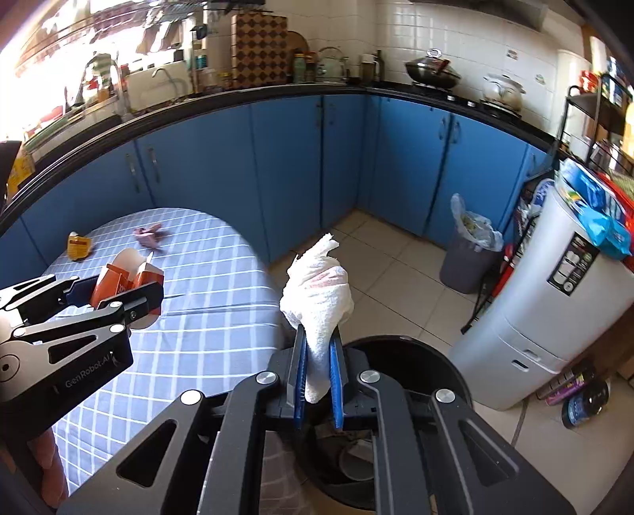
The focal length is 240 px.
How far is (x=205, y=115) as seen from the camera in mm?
539

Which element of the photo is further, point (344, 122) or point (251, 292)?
point (344, 122)

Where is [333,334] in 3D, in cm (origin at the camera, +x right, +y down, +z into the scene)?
(0.7, 2.9, 10.2)

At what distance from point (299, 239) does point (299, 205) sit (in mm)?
187

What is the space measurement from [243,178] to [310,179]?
0.365m

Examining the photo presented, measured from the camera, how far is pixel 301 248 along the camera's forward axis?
1.245 m

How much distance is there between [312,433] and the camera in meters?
0.381

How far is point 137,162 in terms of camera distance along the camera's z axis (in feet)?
1.502

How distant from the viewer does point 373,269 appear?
3.809 feet

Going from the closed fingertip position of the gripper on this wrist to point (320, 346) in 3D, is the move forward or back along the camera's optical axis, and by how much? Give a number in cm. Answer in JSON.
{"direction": "back", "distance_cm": 3.1}

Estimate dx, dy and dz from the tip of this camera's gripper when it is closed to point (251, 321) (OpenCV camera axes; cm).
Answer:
(-6.8, 1.7, 10.6)

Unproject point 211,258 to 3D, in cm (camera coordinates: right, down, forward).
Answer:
(-14.0, -1.3, 30.2)

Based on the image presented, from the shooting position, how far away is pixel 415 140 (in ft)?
3.296

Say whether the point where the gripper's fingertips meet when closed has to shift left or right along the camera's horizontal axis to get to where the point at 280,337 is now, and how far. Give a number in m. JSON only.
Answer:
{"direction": "left", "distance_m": 0.038}

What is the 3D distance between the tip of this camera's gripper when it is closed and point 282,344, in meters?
0.115

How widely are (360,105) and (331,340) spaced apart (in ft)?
4.206

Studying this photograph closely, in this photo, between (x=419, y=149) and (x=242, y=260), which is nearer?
(x=242, y=260)

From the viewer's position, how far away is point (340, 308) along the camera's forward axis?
0.108 meters

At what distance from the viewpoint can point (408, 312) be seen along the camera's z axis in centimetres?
97.9

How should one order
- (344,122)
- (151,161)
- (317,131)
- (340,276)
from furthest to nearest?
(344,122) > (317,131) > (151,161) > (340,276)

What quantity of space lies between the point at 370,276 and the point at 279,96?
86.6 cm

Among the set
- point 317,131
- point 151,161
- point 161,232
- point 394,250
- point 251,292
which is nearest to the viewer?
point 251,292

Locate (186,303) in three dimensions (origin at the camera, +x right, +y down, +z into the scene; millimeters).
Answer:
(-150, 40, 249)

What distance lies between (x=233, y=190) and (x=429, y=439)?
84.3 cm

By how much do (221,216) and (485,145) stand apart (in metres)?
1.138

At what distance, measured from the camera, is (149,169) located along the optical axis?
499 mm

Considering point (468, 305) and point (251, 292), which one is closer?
point (251, 292)
